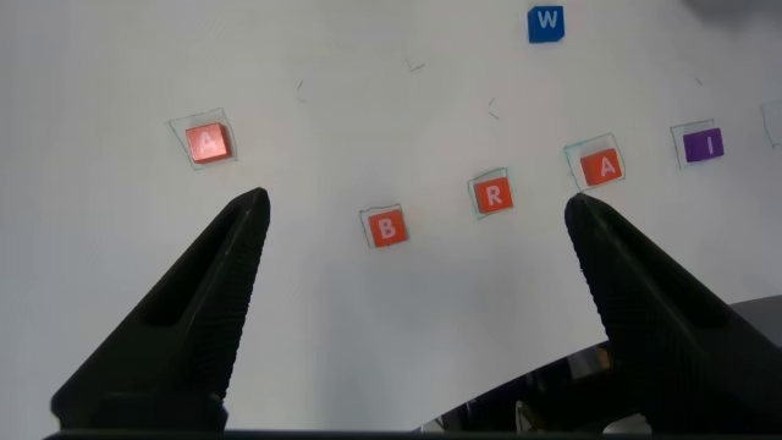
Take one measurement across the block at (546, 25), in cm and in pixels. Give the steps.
Actual size ≈ 3.4 cm
Opposite edges: (528, 25), (563, 25)
Size in the image = 563 − 528 = 35 px
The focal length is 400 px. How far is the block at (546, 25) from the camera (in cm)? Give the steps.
Distance = focal length × actual size / size in the image = 400 × 3.4 / 35 = 38.9 cm
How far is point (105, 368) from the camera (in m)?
0.071
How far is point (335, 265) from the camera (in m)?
0.375
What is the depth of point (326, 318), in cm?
37.5
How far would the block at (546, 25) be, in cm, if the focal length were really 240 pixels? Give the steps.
Distance = focal length × actual size / size in the image = 240 × 3.4 / 35 = 23.3 cm
